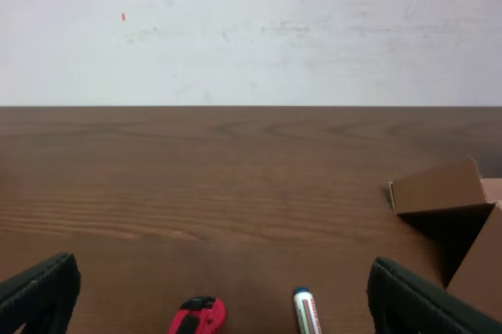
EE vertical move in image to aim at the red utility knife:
Down.
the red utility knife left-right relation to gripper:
Left.
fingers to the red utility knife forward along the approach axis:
4 inches.
